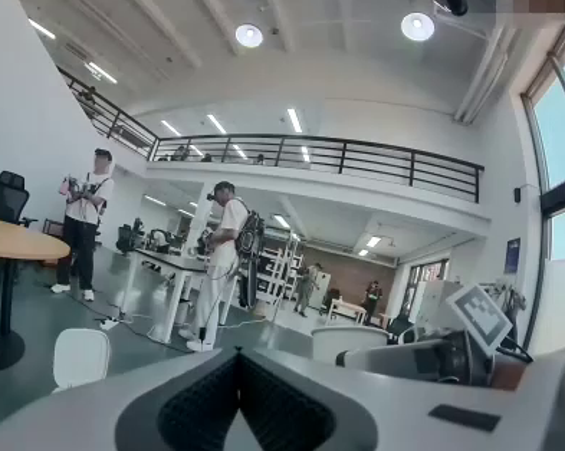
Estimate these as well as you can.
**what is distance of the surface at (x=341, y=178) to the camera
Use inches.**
142 inches

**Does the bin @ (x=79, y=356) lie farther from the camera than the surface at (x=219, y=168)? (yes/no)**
No

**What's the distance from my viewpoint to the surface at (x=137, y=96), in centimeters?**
597 centimeters

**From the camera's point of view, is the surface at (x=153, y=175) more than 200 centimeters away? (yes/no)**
Yes

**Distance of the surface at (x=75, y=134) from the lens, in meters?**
2.19 meters

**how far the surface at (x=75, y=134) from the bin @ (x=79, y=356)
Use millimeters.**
3471 millimeters

